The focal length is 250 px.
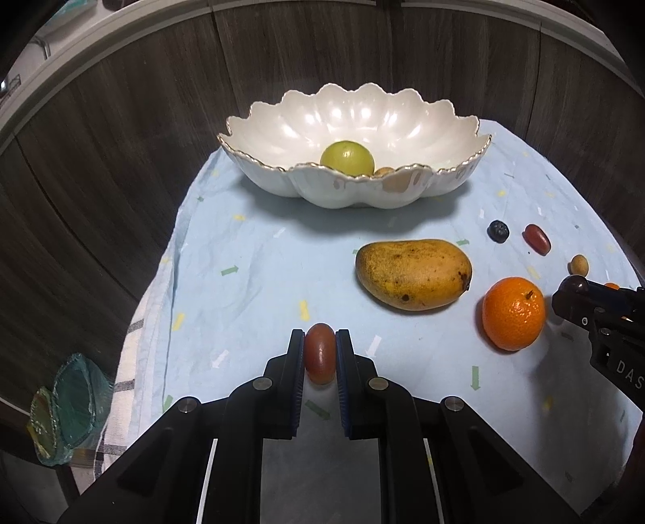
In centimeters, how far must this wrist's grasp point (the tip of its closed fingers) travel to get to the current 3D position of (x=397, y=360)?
4.8

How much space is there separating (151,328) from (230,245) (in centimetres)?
9.7

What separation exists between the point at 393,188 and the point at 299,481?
0.183 meters

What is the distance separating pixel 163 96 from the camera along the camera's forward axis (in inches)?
10.51

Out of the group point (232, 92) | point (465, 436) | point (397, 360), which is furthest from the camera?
point (232, 92)

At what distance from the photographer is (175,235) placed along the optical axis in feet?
0.702

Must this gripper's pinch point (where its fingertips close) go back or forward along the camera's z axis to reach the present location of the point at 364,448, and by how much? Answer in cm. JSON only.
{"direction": "back", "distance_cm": 2.5}

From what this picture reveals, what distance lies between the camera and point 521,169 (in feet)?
0.792

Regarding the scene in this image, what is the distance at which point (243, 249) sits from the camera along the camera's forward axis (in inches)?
7.75

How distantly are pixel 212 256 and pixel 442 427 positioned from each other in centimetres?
19.8

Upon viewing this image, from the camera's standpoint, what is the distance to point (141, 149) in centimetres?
30.3

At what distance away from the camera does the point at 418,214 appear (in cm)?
20.5

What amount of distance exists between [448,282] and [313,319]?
8.5 cm

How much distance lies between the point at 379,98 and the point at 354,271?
28.9 centimetres

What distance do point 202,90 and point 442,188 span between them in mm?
410

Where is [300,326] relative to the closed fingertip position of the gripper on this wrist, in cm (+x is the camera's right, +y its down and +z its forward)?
(-1.2, -0.2, 2.2)

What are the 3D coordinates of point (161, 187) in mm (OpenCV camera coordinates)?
(-296, -162, 373)

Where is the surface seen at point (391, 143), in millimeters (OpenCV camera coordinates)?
(94, -171, 283)

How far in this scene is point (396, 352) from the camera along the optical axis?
136mm

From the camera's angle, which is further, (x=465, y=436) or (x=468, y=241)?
(x=468, y=241)

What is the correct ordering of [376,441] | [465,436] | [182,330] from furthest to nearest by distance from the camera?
1. [182,330]
2. [376,441]
3. [465,436]

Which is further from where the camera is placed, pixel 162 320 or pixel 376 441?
pixel 162 320

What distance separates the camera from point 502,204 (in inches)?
8.08

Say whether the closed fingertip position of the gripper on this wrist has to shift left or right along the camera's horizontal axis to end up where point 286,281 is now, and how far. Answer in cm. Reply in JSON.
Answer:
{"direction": "left", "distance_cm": 2.4}

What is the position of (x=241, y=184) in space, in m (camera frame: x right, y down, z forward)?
(-0.087, -0.100, 0.253)

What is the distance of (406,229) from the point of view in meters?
0.195

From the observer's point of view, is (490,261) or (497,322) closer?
(497,322)
